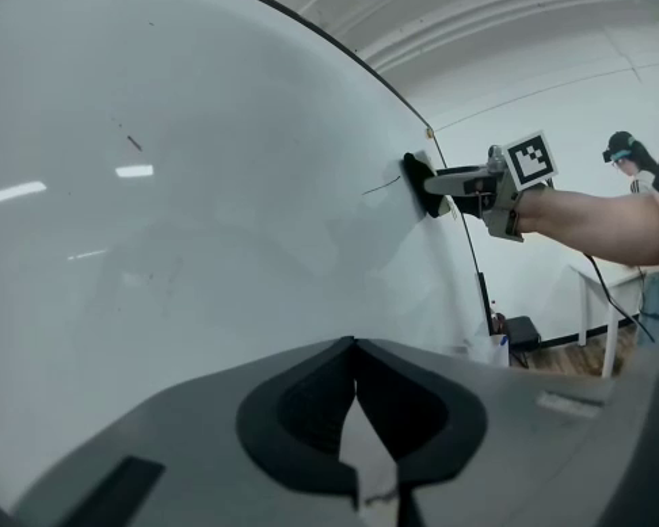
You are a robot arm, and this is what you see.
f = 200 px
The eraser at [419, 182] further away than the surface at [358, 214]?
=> yes
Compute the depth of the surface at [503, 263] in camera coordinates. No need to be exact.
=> about 136 cm
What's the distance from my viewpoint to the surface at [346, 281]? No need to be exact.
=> about 16 cm
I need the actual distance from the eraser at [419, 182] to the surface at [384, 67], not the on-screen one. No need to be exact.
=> about 186 cm
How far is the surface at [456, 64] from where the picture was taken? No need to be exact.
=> about 117 cm
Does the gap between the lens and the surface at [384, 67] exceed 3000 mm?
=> no
